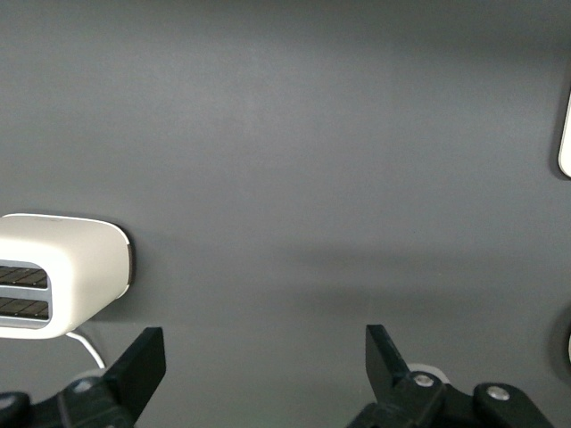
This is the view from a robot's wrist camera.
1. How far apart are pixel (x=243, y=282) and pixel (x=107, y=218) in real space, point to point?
I'd say 24.9 cm.
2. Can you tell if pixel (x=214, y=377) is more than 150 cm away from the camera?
No
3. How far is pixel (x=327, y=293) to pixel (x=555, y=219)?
Roughly 38.4 cm.
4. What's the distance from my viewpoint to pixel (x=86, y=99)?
54.0 cm, roughly.
